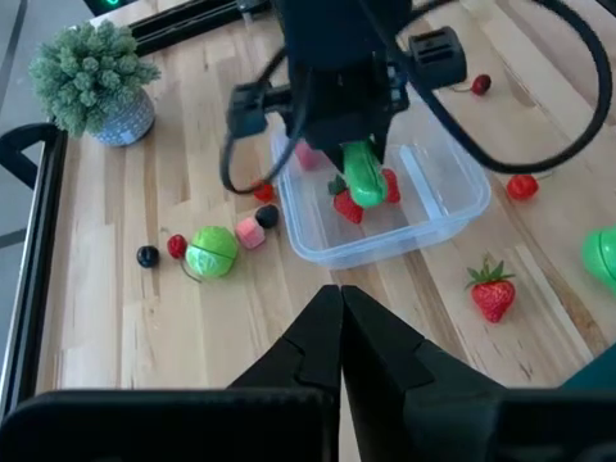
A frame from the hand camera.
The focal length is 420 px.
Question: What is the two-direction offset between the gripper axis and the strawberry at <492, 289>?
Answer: 13.4 centimeters right and 9.7 centimeters down

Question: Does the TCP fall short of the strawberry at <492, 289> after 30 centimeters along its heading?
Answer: No

